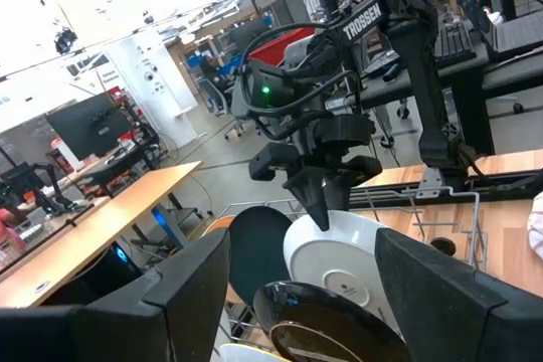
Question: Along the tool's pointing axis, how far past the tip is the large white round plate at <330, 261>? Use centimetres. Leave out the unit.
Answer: 27

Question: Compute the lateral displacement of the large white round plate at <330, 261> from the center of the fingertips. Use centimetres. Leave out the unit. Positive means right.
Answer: 6

